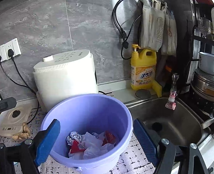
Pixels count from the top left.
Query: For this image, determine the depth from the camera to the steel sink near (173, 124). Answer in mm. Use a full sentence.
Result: The steel sink near (173, 124) is at a depth of 502 millimetres.
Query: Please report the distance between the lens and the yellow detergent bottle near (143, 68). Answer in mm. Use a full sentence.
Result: Looking through the camera, the yellow detergent bottle near (143, 68) is about 518 millimetres away.
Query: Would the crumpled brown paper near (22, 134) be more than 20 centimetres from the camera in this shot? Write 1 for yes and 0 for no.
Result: 1
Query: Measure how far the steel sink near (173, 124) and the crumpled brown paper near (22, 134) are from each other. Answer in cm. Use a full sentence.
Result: The distance separating the steel sink near (173, 124) and the crumpled brown paper near (22, 134) is roughly 73.2 centimetres.
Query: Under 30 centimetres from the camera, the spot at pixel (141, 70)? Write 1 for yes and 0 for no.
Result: 0
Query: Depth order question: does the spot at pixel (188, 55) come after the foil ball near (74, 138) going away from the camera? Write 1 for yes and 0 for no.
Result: 1
